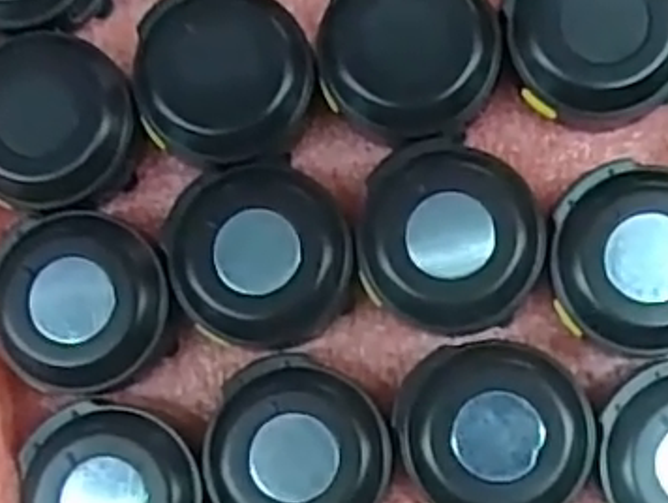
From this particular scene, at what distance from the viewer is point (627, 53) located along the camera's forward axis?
16.6 cm

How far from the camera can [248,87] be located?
17.2cm

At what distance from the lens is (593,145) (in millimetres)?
175

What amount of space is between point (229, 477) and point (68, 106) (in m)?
0.065

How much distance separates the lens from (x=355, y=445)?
0.163 metres

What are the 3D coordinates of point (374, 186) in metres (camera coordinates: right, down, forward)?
(0.007, -0.010, 0.170)

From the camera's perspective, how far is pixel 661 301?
0.159 m

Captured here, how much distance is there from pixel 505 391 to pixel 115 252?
6.6 cm

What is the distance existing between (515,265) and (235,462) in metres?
0.054

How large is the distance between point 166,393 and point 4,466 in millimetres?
28

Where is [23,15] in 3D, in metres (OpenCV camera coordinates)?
(-0.052, -0.039, 0.179)

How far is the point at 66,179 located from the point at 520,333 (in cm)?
7.8

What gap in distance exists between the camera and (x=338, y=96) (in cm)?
17.2

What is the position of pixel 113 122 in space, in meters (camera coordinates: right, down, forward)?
(-0.036, -0.021, 0.174)

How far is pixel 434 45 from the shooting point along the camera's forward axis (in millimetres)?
169

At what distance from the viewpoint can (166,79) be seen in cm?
17.2

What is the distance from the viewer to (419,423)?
0.163m
